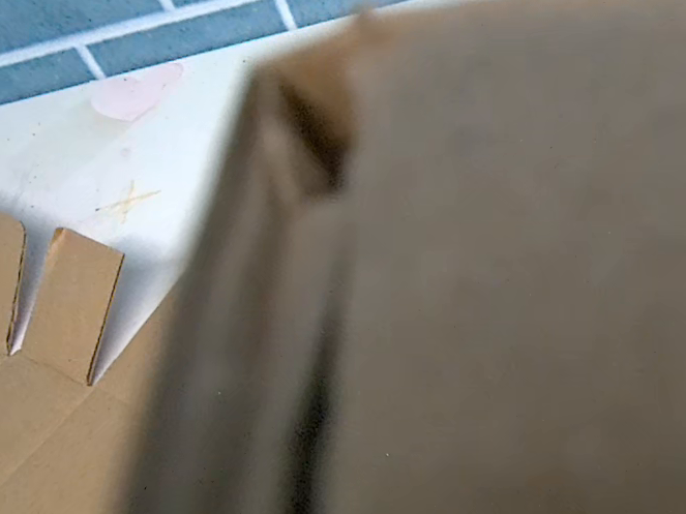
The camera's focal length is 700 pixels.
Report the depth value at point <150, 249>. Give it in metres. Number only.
0.340

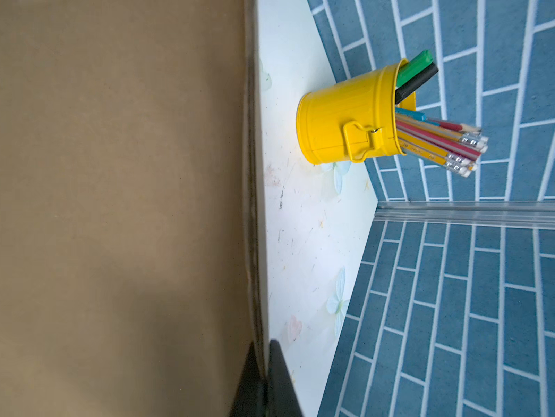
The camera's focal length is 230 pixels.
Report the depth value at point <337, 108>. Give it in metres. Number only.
0.282

